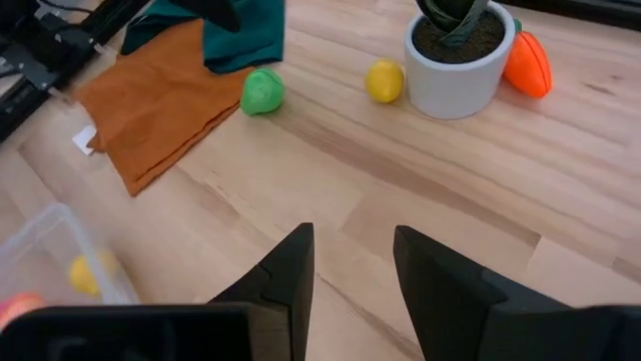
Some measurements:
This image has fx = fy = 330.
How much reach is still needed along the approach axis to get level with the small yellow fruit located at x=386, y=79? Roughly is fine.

27 cm

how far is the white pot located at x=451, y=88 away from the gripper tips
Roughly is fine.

25 cm

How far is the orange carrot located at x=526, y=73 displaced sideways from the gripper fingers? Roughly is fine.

Right by 19 cm

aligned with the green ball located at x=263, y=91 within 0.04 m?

No

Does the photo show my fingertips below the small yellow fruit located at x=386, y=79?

Yes

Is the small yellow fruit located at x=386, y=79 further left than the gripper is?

No

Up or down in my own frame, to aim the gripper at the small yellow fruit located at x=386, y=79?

Up

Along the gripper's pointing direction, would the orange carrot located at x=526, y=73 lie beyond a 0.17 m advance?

Yes

